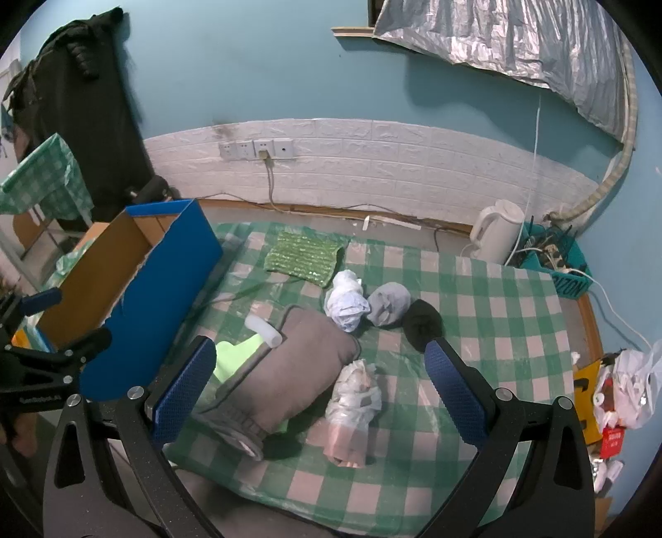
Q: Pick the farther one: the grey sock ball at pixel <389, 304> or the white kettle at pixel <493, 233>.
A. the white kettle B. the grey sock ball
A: A
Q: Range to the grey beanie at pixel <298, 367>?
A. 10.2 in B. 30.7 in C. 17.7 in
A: A
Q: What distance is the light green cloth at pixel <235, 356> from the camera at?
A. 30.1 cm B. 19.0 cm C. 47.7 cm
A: A
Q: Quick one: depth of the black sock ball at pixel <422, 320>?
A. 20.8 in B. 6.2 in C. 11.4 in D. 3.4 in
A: C
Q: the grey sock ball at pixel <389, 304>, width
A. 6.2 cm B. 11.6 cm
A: A
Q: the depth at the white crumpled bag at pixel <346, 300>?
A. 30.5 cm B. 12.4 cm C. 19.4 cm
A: A
